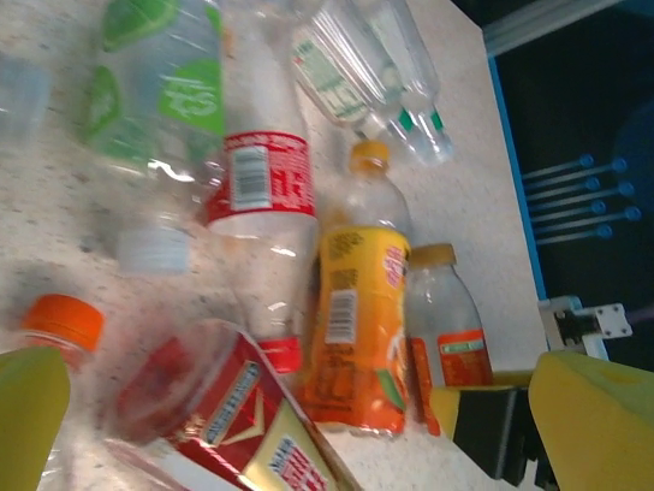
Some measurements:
<question>Quick check: fingertips to the yellow-orange bottle at pixel (357,329), along the approach axis, how far?
A. 150 mm
B. 374 mm
C. 237 mm</question>
<answer>A</answer>
<question>Distance the end effector must still advance to come level with the green-labelled bottle at pixel (165,82)?
A. 217 mm
B. 497 mm
C. 144 mm
D. 328 mm</question>
<answer>C</answer>
<question>The orange-capped bottle at pixel (63,329) - right of the hand or not?
A. No
B. Yes</question>
<answer>A</answer>
<question>Distance, please: fingertips to the crushed red-labelled bottle at pixel (231,407).
A. 36 mm
B. 108 mm
C. 62 mm
D. 186 mm</question>
<answer>B</answer>
<question>How much left-right adjustment before the fingers are lined up with the yellow-orange bottle at pixel (357,329)?
A. left: 36 mm
B. right: 36 mm</question>
<answer>B</answer>
<question>So is the green-labelled bottle at pixel (165,82) left of the fingers, or right of them?
A. right
B. left</question>
<answer>B</answer>
<question>What forward distance along the gripper's pointing direction separates the fingertips from the orange-capped bottle at pixel (63,329)?
A. 69 mm
B. 38 mm
C. 11 mm
D. 21 mm</question>
<answer>A</answer>
